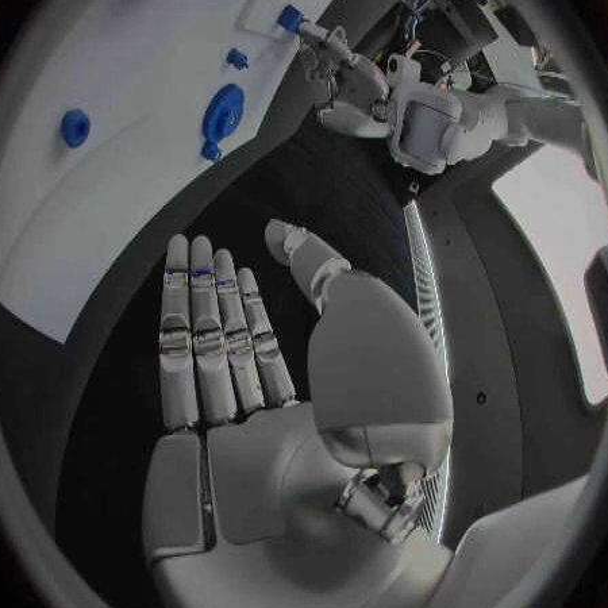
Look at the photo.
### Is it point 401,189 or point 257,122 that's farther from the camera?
Point 401,189

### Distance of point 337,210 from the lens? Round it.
About 4 feet

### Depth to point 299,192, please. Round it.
About 4 feet

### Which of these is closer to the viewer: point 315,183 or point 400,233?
Point 315,183

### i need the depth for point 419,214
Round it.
About 7 feet

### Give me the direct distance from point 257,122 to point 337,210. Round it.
About 4 feet

